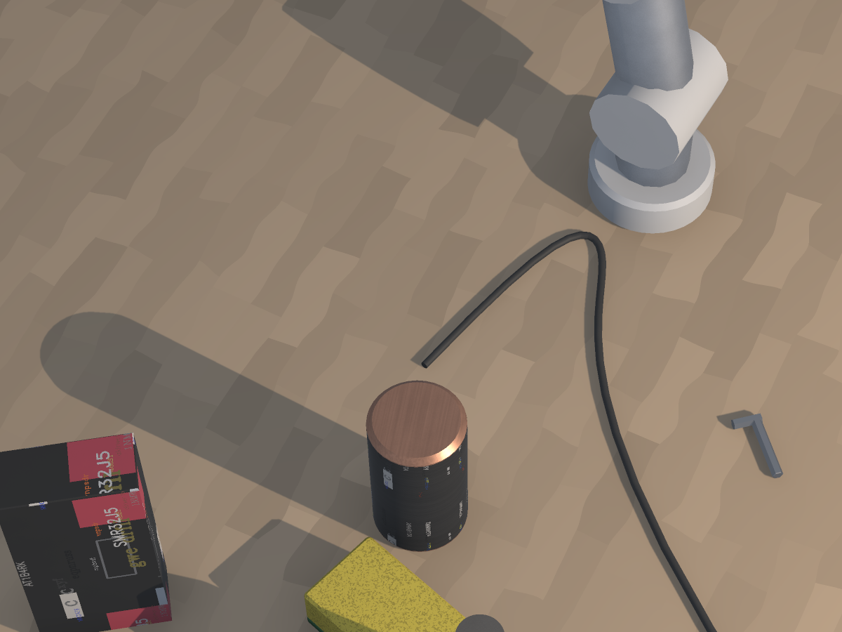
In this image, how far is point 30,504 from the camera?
4.298ft

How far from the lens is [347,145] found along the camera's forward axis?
169.3 cm

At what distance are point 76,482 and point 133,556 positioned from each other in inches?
3.36

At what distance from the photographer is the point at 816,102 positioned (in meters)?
1.708

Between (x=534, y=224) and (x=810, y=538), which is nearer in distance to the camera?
(x=810, y=538)

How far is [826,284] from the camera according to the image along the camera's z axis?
63.27 inches

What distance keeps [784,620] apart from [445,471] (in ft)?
0.834

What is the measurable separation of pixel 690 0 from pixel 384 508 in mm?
561

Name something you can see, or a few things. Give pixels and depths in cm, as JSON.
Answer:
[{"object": "hex key", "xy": [761, 439], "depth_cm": 152.4}]

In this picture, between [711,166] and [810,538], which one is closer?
[810,538]

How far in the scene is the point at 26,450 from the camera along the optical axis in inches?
52.43

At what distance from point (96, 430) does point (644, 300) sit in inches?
16.25

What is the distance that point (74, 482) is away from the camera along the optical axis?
1318mm

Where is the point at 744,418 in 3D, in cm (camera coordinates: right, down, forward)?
(23.0, 7.3, 153.3)

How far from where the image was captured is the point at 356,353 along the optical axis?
62.23 inches

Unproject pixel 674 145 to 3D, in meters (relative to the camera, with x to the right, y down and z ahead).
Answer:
(0.181, -0.122, 1.543)

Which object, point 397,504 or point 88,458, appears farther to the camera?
point 397,504

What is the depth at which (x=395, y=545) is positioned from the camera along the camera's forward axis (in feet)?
4.866
